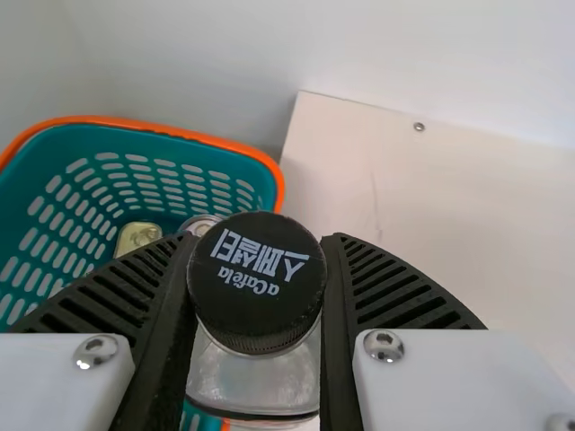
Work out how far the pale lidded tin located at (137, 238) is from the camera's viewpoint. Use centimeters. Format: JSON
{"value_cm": 46.8}
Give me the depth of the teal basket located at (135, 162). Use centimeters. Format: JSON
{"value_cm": 42.8}
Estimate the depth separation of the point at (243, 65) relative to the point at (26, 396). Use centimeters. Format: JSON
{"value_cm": 41.3}
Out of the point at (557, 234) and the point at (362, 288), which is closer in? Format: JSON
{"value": "point at (362, 288)"}
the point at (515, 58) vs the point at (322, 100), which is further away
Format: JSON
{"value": "point at (322, 100)"}
